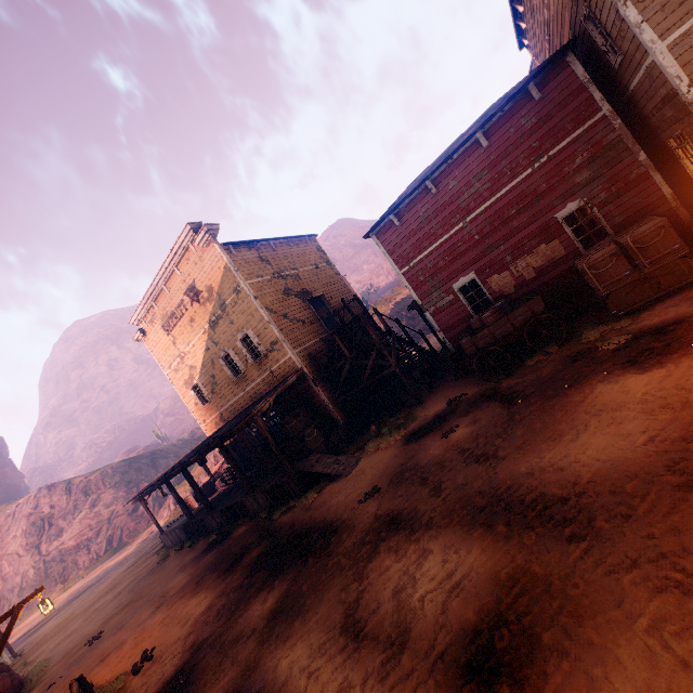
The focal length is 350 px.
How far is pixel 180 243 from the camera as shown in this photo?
56.0ft

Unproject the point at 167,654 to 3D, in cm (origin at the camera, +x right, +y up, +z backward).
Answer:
(-437, -751, -845)

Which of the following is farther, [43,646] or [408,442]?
[43,646]

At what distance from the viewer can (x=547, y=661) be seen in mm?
3332

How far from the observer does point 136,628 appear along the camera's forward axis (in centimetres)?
1149

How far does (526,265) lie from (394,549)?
10259 millimetres

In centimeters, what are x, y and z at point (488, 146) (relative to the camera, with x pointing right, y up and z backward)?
(477, 669, -1160)

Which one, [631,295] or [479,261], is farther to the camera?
[479,261]

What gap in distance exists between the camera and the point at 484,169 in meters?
11.9

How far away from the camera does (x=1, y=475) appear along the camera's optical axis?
216 feet

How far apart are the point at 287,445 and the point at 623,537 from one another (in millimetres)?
12790

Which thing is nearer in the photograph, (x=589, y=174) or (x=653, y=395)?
(x=653, y=395)

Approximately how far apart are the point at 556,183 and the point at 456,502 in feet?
34.1

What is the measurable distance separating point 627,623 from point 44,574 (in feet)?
190

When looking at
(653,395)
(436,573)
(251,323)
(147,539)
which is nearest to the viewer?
(436,573)

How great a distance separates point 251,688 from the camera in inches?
219

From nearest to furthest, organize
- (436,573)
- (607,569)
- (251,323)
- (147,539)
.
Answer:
1. (607,569)
2. (436,573)
3. (251,323)
4. (147,539)

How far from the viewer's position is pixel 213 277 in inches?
675

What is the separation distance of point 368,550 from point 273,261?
1513 cm

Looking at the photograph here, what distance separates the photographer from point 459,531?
19.1 feet

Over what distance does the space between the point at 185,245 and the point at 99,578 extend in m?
29.1

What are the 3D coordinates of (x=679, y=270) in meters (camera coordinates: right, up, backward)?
(8.39, 1.92, -8.73)

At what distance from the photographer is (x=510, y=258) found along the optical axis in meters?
12.3
